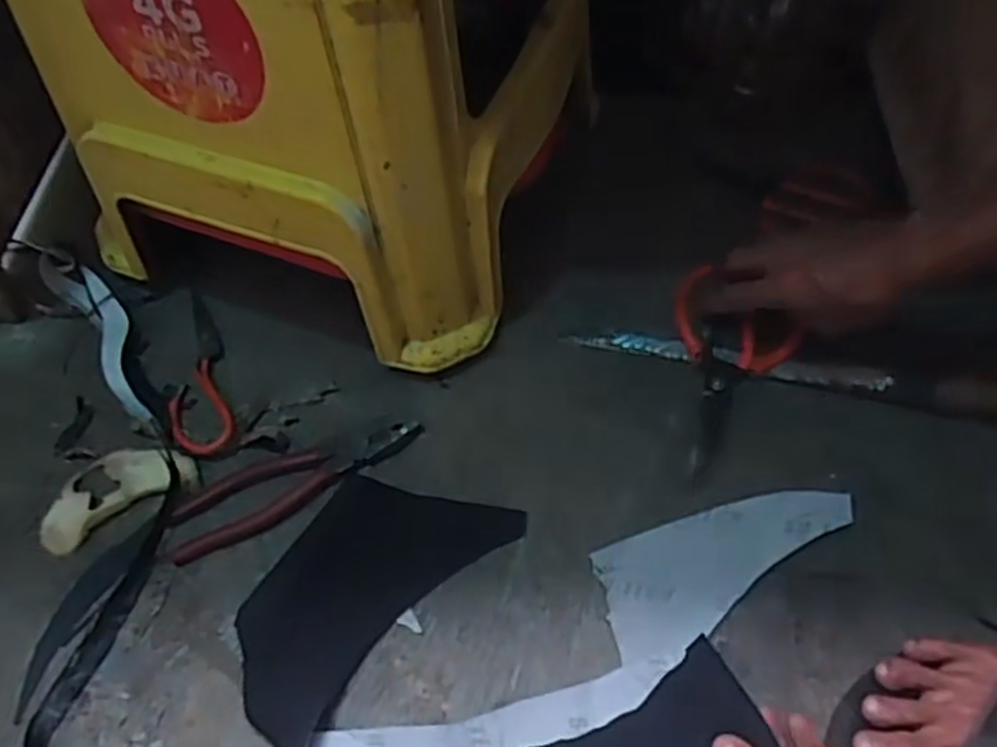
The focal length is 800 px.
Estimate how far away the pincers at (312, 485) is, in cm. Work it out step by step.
Endpoints: (164, 556), (422, 427)
True size ≈ 21.3 cm
Apparent size = √((422 − 164)² + (556 − 427)²) = 288 px
Depth = focal length × true size / apparent size = 800 × 21.3 / 288 = 59.2 cm
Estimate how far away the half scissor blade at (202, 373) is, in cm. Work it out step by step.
Endpoints: (192, 290), (222, 452)
True size ≈ 13.3 cm
Apparent size = √((222 − 192)² + (452 − 290)²) = 165 px
Depth = focal length × true size / apparent size = 800 × 13.3 / 165 = 64.5 cm
